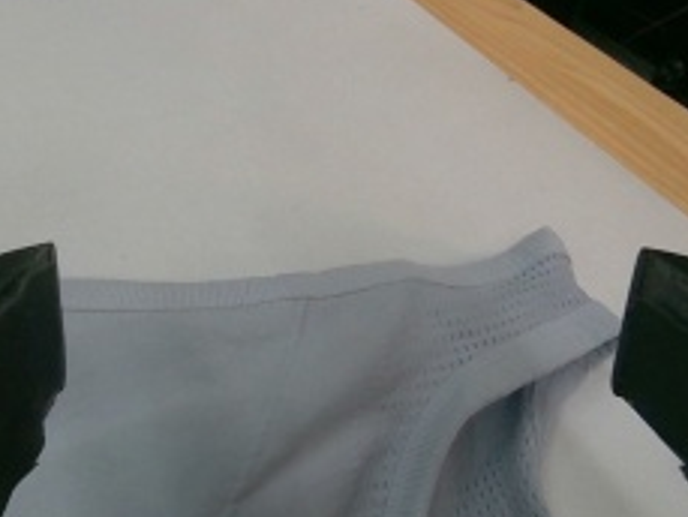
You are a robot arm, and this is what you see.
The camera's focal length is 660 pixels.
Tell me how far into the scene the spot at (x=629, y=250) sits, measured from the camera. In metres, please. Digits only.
0.283
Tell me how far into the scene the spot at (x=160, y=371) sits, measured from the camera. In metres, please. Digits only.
0.172
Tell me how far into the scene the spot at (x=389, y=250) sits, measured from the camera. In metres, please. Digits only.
0.268
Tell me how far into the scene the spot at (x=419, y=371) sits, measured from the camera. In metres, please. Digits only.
0.189
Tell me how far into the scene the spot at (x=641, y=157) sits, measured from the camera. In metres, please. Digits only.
0.356
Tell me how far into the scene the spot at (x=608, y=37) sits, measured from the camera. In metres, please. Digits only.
1.349
